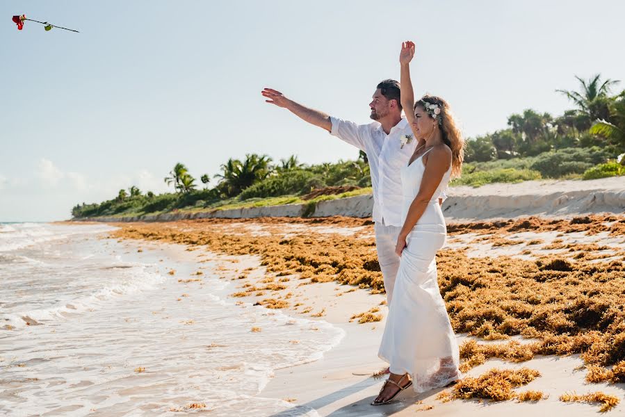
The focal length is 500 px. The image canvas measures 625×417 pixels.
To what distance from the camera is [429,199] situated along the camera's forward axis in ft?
10.3

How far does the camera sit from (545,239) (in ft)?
33.0

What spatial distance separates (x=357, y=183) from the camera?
3559 centimetres

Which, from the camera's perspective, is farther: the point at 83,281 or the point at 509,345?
the point at 83,281

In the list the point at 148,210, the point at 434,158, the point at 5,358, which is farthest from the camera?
the point at 148,210

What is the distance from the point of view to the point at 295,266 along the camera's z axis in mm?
10086

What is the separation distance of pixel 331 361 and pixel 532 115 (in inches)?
2617

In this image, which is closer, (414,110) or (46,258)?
(414,110)

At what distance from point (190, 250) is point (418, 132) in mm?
14055

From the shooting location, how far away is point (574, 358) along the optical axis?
140 inches

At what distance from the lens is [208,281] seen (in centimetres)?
964

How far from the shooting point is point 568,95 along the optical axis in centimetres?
4619

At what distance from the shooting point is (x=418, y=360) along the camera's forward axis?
10.5 ft

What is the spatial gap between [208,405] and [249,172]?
49796 millimetres

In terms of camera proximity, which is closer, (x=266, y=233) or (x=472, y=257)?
(x=472, y=257)

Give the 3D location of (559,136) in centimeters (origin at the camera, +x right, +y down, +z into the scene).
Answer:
(2318, -676, 4675)

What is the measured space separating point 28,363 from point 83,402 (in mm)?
1547

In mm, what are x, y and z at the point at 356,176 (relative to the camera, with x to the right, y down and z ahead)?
(3508, -2534, 39875)

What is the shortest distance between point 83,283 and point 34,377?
627cm

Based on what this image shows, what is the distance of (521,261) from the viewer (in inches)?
303

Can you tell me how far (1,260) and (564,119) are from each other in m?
57.2

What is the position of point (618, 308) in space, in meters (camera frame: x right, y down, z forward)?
(2.56, 0.84, 4.17)

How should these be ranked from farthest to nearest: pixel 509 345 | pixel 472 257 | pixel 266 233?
pixel 266 233 > pixel 472 257 > pixel 509 345
